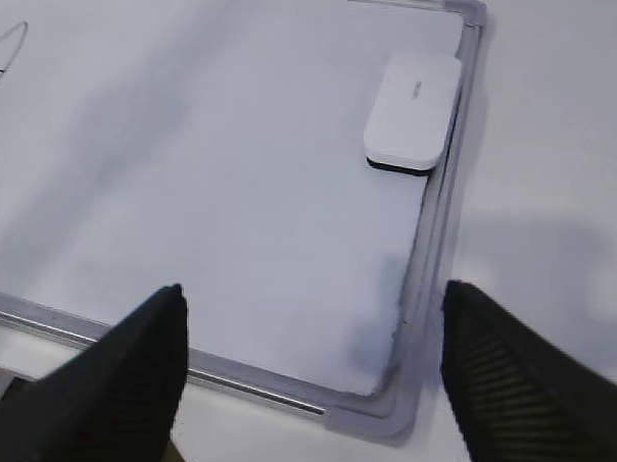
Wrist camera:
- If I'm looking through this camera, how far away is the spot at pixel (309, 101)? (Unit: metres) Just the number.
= 0.462
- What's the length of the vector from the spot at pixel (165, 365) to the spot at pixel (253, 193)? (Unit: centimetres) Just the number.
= 30.4
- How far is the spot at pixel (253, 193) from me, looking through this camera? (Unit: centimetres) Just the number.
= 40.3
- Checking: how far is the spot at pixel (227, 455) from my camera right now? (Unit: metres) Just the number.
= 0.297
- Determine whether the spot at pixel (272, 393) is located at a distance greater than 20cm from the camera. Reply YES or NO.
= YES
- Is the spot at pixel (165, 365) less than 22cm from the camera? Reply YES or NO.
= YES
